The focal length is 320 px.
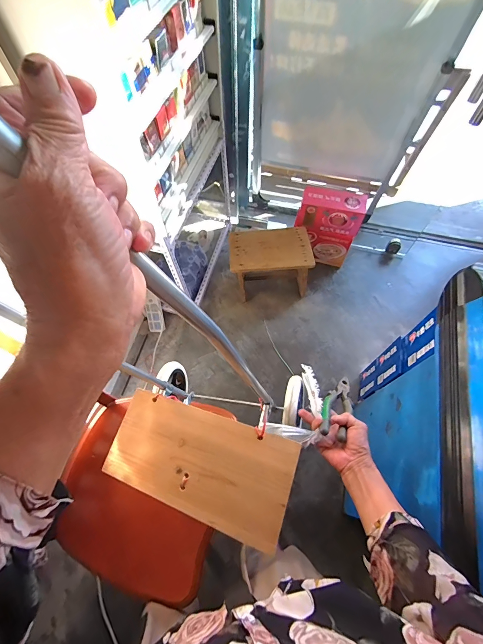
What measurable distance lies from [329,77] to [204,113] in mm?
471

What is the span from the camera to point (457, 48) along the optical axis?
101.1 centimetres

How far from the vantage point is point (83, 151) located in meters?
0.132

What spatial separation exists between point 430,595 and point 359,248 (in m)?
1.504

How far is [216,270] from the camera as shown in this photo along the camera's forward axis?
5.302 feet

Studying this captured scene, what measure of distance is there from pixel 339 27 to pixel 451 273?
1102 mm

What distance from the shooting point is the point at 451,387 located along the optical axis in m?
0.565

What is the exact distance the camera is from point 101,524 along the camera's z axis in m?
0.828

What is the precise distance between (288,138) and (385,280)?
80.3 cm

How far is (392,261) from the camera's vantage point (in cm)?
161.0

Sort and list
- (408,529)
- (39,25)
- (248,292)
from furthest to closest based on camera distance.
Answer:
(248,292) → (39,25) → (408,529)

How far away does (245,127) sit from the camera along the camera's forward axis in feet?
4.501

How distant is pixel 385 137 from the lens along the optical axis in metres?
1.326

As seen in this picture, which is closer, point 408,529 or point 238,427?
point 408,529

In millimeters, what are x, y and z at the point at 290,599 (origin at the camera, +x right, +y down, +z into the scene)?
(49, 276, 317)

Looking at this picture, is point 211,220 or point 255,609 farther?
point 211,220

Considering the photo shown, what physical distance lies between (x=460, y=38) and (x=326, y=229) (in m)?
0.705

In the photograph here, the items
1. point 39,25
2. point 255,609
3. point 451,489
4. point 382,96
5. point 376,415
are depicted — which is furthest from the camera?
point 382,96

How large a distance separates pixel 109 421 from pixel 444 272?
1.572 meters

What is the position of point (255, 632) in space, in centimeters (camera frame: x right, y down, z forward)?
(1.1, 24.5, 25.2)

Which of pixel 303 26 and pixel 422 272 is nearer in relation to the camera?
pixel 303 26

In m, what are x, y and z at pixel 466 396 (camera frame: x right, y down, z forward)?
(0.372, 0.122, 0.527)

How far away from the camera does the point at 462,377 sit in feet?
1.789
